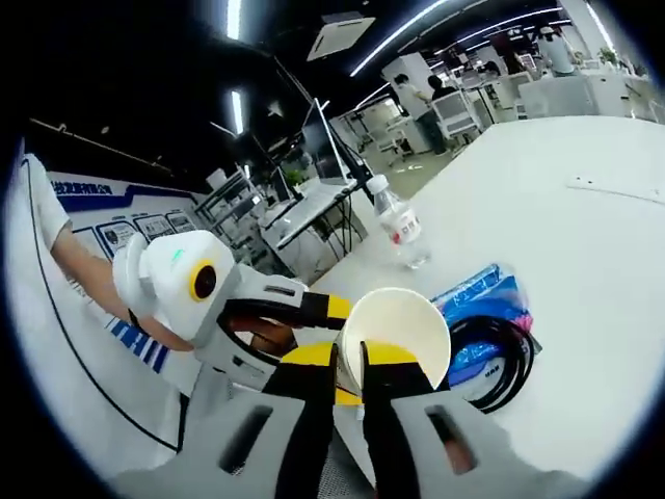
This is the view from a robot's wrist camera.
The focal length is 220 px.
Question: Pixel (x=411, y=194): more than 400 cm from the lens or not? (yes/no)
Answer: No

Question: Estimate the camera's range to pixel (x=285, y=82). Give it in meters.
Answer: 0.596 m

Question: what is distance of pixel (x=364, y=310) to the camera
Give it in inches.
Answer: 4.6 in

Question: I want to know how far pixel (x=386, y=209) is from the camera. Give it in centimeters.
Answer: 33.5 cm

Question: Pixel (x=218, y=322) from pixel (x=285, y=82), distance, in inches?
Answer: 30.6 in

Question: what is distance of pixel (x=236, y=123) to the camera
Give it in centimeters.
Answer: 330.1 cm

